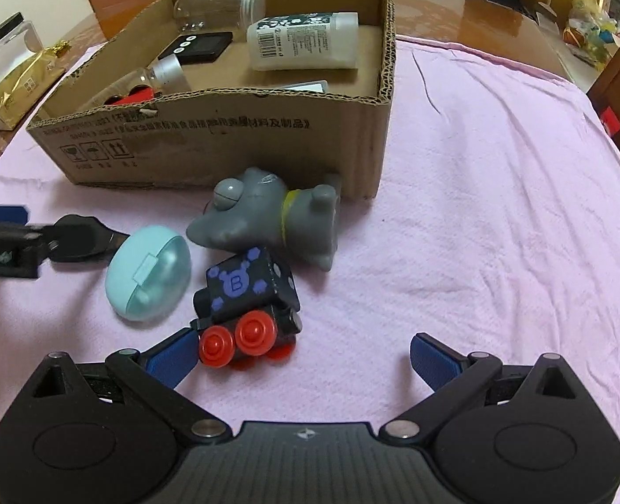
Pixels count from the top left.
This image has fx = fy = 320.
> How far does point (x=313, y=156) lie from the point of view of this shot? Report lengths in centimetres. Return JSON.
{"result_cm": 16.2}
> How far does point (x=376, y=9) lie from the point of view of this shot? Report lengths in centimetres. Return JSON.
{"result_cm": 27.0}
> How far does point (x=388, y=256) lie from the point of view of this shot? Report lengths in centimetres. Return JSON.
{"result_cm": 18.0}
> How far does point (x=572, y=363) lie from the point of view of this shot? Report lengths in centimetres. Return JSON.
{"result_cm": 13.9}
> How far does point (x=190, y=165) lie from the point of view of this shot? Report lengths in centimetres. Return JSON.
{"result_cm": 18.3}
